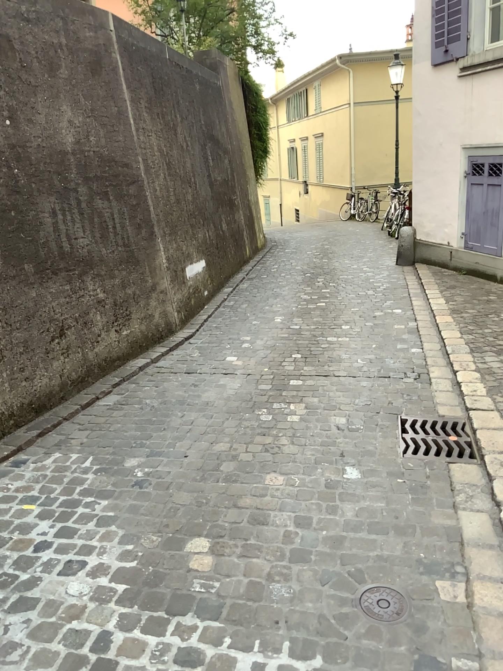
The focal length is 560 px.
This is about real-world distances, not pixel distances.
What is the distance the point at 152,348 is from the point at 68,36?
2480mm

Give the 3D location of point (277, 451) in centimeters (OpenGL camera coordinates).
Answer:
(14, -63, -299)

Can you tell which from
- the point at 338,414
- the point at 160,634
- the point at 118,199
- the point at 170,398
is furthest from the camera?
the point at 118,199

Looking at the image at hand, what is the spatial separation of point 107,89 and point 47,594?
3.88 meters

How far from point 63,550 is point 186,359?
243 centimetres

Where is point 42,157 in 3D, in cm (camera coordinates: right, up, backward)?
(-139, 117, -369)

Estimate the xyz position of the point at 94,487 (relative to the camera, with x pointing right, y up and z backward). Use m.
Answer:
(-0.77, -0.75, -2.70)

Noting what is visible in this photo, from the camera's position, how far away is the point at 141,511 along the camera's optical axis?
2498 millimetres

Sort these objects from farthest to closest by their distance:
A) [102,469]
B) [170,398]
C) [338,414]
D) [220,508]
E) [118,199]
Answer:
[118,199] → [170,398] → [338,414] → [102,469] → [220,508]

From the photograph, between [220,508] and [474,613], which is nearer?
[474,613]

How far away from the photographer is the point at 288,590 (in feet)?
6.53

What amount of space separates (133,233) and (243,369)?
1.55m

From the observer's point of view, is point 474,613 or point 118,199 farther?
point 118,199

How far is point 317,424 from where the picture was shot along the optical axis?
3277 mm

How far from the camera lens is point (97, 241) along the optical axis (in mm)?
4207

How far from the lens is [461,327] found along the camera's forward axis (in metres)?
4.91

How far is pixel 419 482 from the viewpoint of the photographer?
8.59ft

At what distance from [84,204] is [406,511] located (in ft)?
10.0

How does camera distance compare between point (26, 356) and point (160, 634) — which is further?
point (26, 356)

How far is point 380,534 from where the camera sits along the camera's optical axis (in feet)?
7.41

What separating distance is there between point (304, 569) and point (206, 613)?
0.41m

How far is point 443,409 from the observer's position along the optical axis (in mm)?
3408

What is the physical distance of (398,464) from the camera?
2.79m
